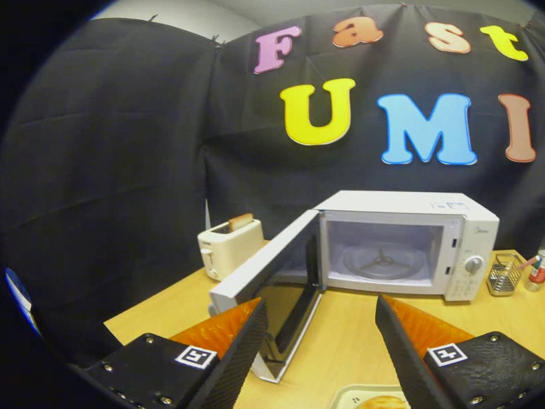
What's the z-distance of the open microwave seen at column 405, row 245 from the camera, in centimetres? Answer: 56.8 cm
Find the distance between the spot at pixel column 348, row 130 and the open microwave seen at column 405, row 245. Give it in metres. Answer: 0.506 m
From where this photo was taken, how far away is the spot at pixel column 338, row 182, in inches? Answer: 32.0 in
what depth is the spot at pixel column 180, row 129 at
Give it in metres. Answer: 0.927 m
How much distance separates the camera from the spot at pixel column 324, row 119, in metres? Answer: 0.791 m
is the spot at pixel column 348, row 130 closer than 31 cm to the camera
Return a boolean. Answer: false
